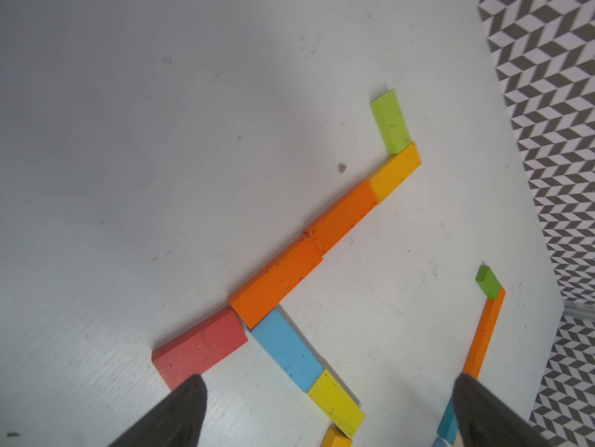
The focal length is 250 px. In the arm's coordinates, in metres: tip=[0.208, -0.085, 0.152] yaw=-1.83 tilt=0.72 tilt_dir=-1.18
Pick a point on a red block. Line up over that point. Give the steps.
Red block: at (199, 348)
Spot straight below the gripper: (223, 294)
Error right in the image ≈ -0.022 m
Error up in the image ≈ -0.034 m
Image right, in the arm's axes = (cos(yaw), sin(yaw)) = (cos(-1.83), sin(-1.83)) = (-0.256, -0.967)
Image up, in the arm's axes = (-sin(yaw), cos(yaw)) = (0.967, -0.256)
Move = error right × image right + error up × image up = -0.022 × (-0.256, -0.967) + (-0.034) × (0.967, -0.256) = (-0.027, 0.030) m
New position = tip + move = (0.208, -0.085) + (-0.027, 0.030) = (0.181, -0.055) m
Length of the move = √((-0.027)² + 0.030²) = 0.040 m
Lined up to begin with (within 0.02 m)? 0.040 ≥ 0.02, so no
